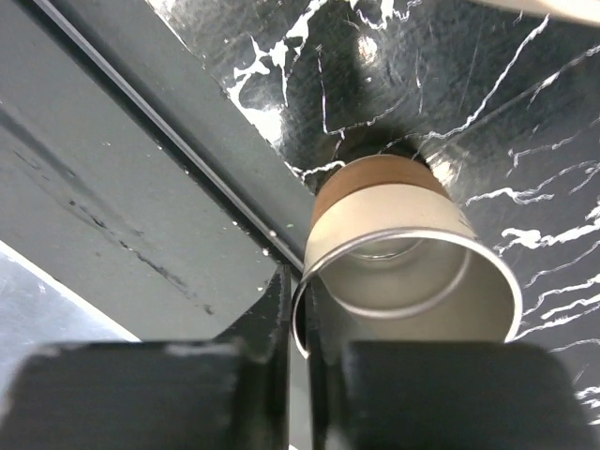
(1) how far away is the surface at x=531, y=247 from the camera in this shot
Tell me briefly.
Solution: That's 0.206 metres.
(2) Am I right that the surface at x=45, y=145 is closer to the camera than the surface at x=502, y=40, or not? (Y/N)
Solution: N.
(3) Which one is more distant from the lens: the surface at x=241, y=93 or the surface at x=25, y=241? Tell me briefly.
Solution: It's the surface at x=25, y=241.
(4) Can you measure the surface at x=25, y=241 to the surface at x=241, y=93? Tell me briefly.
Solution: I'd say 0.159 metres.
